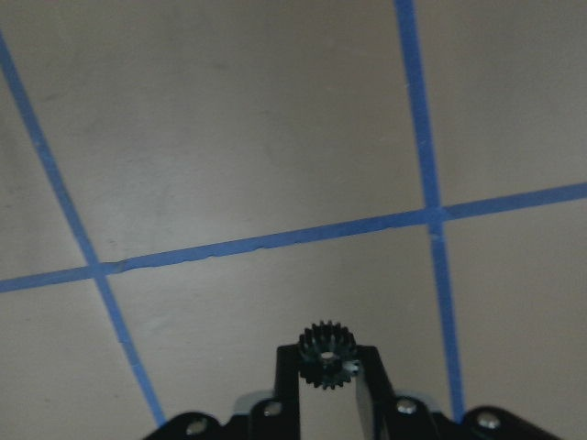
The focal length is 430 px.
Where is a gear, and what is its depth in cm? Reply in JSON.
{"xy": [326, 346], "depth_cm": 14.7}
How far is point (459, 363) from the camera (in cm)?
30.9
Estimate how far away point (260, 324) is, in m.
0.313
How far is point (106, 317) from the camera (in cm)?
32.4
